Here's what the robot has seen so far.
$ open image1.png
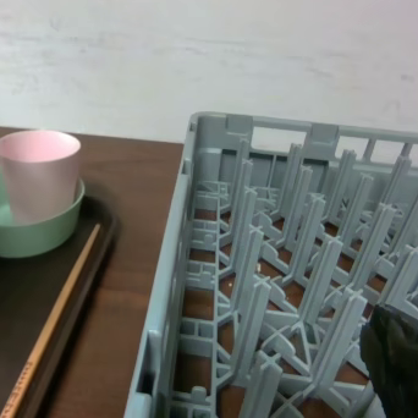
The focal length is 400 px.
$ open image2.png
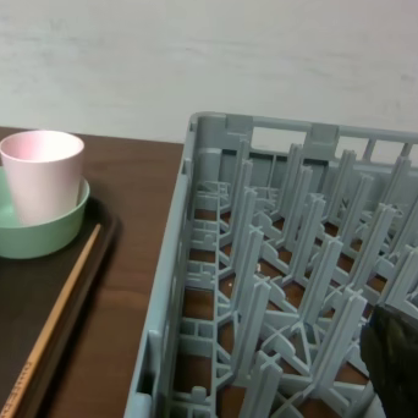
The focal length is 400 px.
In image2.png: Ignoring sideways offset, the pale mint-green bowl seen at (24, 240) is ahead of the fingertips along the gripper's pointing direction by 21.9 centimetres.
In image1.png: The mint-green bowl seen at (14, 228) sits 26.2 centimetres from the gripper's fingertips.
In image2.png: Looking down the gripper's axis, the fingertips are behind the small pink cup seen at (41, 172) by 24.2 centimetres.
